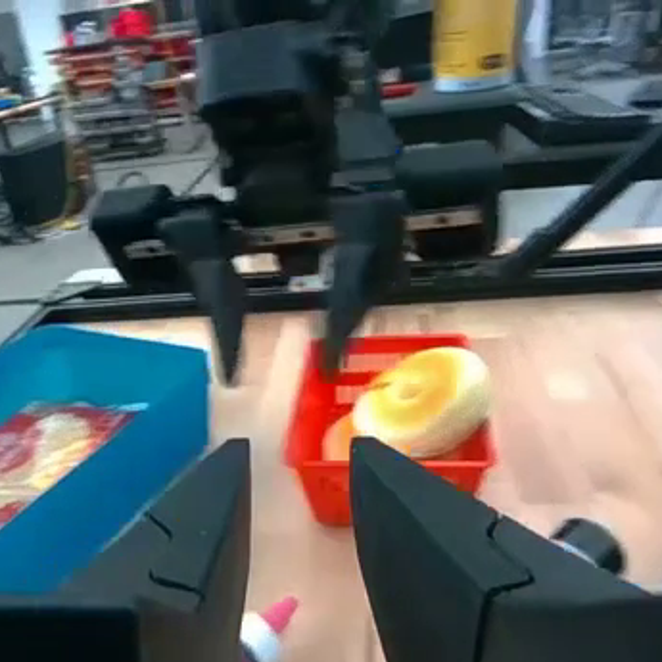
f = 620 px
Lateral avoidance of the red basket at pixel (377, 352): which direction should the gripper move? left
Does forward motion of 70 cm put the gripper's fingertips on the near side of the point level with the red basket at pixel (377, 352)? no
